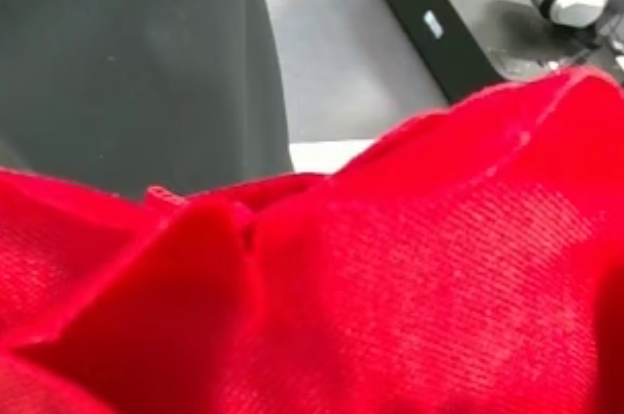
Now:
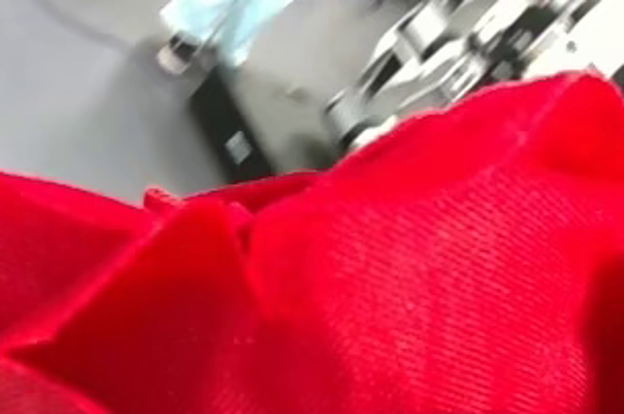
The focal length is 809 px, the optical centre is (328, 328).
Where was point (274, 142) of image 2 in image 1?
[468, 14]
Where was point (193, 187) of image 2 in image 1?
[391, 70]
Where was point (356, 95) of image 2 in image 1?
out of view
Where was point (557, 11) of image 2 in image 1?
out of view
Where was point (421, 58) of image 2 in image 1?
out of view
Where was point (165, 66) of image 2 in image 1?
out of view
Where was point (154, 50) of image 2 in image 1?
out of view
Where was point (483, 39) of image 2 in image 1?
out of view
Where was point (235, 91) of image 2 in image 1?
out of view
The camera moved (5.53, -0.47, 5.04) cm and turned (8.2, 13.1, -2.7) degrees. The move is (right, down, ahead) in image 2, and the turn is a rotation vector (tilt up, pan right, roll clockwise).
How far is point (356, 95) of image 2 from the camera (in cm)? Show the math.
Match in image 1: out of view, so can't triangulate
Depth ≈ 248.0 cm
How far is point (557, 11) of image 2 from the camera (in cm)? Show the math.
Match in image 1: out of view, so can't triangulate
Depth ≈ 214.8 cm
